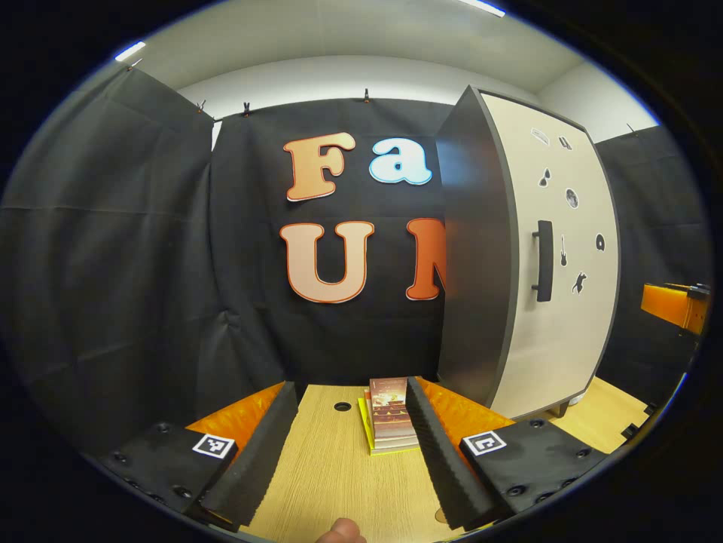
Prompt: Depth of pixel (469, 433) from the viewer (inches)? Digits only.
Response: 2.9

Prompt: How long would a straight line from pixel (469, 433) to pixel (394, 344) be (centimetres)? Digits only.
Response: 81.4

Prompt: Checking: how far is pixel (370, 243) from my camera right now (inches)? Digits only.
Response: 32.8

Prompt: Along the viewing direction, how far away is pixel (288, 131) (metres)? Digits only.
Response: 0.801

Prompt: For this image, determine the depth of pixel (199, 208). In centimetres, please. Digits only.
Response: 68.6

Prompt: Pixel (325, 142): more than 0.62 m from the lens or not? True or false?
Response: True

